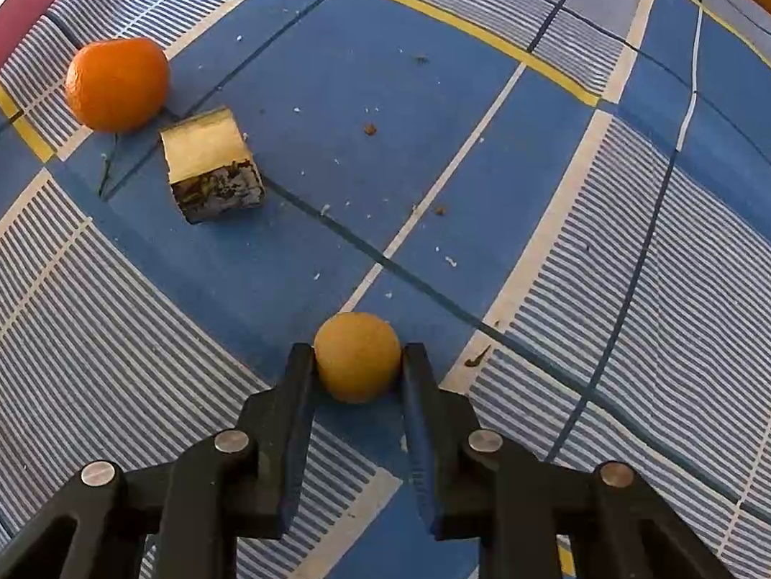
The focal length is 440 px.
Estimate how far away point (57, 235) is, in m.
0.141
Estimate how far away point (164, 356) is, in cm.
12.5
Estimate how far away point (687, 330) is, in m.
0.122
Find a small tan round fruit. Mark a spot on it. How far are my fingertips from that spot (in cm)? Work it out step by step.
Where the fingertips would meet: at (358, 360), depth ≈ 12.9 cm
Small tan round fruit: at (357, 357), depth ≈ 10.9 cm
Forward = object depth - fingertip depth = 10.9 - 12.9 = -2.0 cm
Right of the fingertips ≈ -0.1 cm
Down from the fingertips ≈ -0.7 cm
Total distance = √(forward² + right² + down²) = √((-2.0)² + (-0.1)² + (-0.7)²) = 2.1 cm
